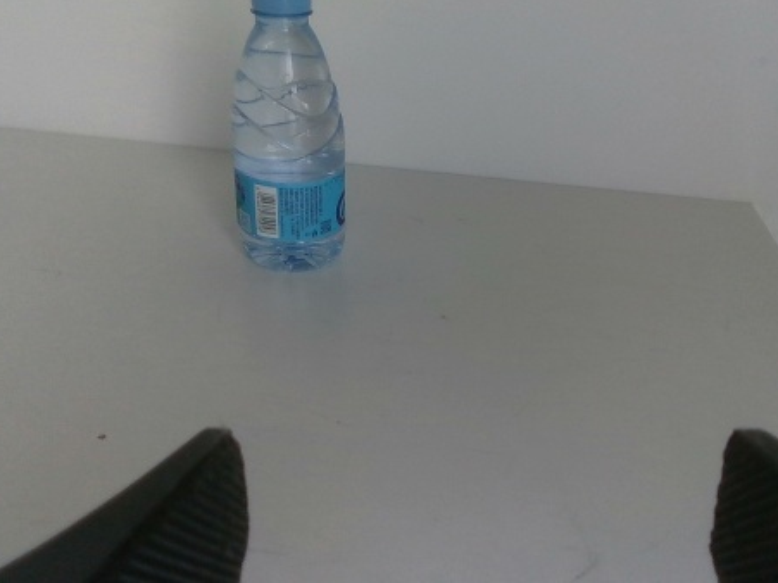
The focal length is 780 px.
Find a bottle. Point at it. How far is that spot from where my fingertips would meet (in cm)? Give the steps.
Where the fingertips would meet: at (481, 486), depth ≈ 11.9 cm
Bottle: at (285, 116), depth ≈ 44.9 cm
Ahead = object depth - fingertip depth = 44.9 - 11.9 = 33.0 cm
Right of the fingertips ≈ -9.3 cm
Down from the fingertips ≈ -12.4 cm
Straight-line distance = √(ahead² + right² + down²) = √(33.0² + (-9.3)² + (-12.4)²) = 36.5 cm
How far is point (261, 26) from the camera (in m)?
0.44
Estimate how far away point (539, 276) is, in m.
0.51
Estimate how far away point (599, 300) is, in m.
0.49
